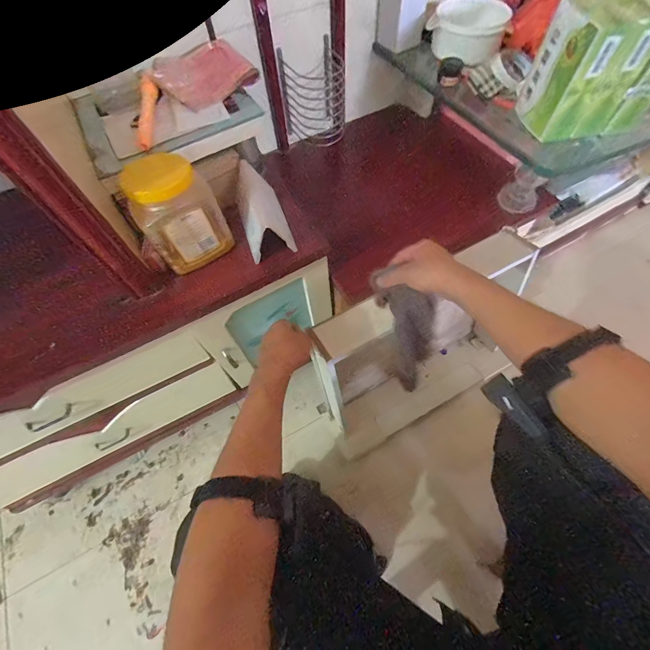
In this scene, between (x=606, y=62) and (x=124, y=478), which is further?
(x=124, y=478)

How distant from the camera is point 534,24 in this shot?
0.626 m

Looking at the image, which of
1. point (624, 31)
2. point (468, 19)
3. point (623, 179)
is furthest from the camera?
point (623, 179)

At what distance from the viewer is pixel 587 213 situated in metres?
1.067

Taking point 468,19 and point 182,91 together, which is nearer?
point 182,91

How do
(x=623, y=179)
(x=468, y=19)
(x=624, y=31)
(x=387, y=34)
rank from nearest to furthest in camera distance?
(x=624, y=31)
(x=468, y=19)
(x=387, y=34)
(x=623, y=179)

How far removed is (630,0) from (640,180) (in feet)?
2.535

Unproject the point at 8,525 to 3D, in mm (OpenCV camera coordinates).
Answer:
(-722, 458, 774)

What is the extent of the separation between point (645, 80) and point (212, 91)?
66.5cm

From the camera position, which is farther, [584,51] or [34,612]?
[34,612]

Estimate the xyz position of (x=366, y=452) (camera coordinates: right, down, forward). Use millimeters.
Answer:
(95, 296, 784)

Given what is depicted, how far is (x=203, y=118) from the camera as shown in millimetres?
533

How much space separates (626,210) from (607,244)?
0.116 m

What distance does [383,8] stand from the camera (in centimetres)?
71.3

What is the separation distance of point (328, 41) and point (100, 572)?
1.217m

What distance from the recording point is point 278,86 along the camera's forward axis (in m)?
0.728

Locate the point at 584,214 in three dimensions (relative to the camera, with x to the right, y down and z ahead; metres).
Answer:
(0.826, -0.351, 1.078)

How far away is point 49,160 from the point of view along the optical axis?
342mm

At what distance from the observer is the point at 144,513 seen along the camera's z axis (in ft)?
2.570

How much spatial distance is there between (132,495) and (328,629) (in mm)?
631

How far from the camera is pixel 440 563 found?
68.1 cm

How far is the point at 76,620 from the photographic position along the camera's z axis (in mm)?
678

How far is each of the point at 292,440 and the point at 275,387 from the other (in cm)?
48.8
